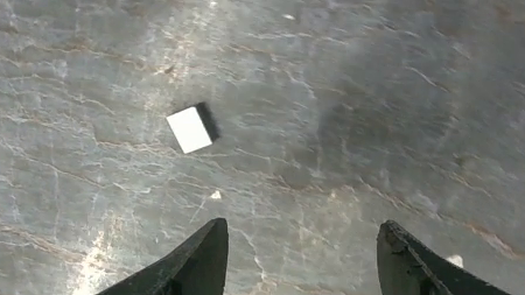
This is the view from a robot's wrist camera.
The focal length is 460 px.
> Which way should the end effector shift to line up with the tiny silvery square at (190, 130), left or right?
left
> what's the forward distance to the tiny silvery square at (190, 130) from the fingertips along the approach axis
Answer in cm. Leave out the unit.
3.8
